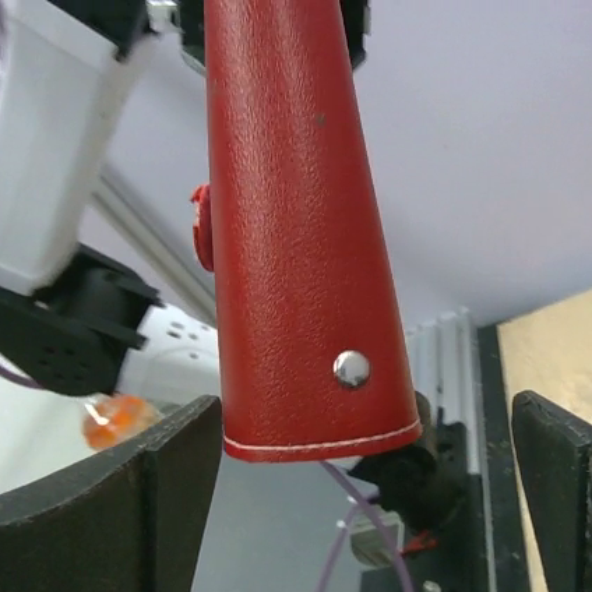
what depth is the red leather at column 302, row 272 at Approximately 13.0cm.
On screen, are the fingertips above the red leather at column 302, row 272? No.
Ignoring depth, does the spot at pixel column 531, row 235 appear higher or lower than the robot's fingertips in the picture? Higher.
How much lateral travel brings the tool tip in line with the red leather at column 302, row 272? Left 1.5cm.
